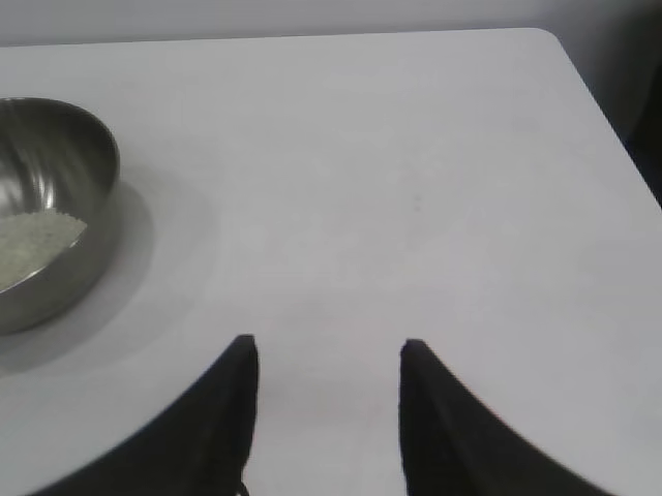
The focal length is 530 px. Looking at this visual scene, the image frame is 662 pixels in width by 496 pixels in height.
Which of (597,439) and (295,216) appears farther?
(295,216)

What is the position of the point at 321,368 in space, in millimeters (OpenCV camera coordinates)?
(-9, 89, 359)

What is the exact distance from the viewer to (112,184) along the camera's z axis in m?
0.366

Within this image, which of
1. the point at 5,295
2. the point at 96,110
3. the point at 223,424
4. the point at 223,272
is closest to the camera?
the point at 223,424

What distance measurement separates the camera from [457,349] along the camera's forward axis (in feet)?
1.196

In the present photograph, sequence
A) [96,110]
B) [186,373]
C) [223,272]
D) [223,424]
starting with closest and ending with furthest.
[223,424]
[186,373]
[223,272]
[96,110]

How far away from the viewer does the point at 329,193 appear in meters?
0.469

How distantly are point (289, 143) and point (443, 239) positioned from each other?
0.605 ft

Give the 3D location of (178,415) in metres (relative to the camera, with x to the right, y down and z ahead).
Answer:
(-0.025, 0.029, 0.085)

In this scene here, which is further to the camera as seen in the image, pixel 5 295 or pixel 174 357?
pixel 174 357

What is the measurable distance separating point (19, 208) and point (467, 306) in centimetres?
38.0

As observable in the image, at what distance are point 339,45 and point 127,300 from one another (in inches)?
15.51

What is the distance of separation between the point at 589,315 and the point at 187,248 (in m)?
0.308

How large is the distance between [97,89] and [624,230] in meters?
0.541

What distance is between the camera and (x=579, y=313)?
38.0 centimetres

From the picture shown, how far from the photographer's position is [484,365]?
0.356 meters

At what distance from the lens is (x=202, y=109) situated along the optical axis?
55.8cm

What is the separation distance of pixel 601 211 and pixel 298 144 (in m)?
0.275

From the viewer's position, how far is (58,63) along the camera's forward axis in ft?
2.064

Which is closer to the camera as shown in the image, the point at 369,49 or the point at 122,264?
the point at 122,264

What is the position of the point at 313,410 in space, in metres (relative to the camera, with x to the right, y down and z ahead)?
(-0.013, 0.111, 0.340)

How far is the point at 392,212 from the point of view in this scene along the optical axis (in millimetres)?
451

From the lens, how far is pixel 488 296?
1.287 feet
